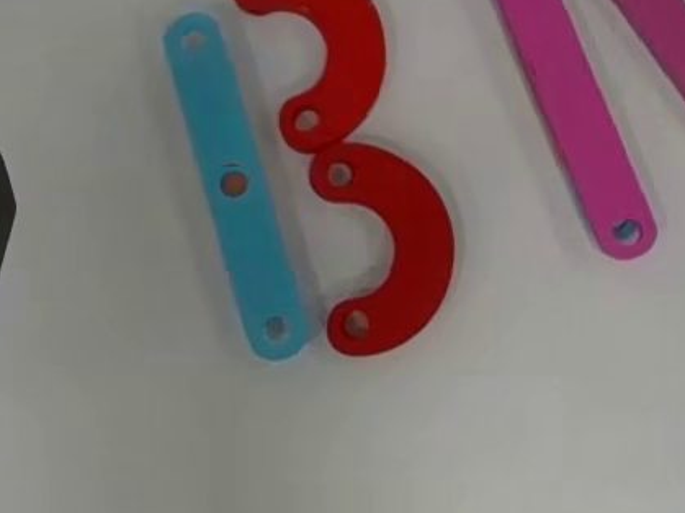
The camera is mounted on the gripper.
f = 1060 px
Distance of pixel [569, 484] from the lens, in cm? Number only. 34.8
Tell me the distance from the viewpoint to pixel [107, 425]. Answer in cm. Number only. 35.6
What's the range from the camera to pixel [489, 30], in cm? Number only. 36.2
What is the depth value of pixel [474, 335], in cm? Number only. 35.4
How much distance separates the camera from pixel [399, 12], in cm? Number only. 36.4
How far into the scene is pixel [447, 227], counting from the camera, in cm? Number only. 35.0
Next, the distance between pixel [399, 12] and pixel [659, 316]. Answer in cm. Number only. 13.6
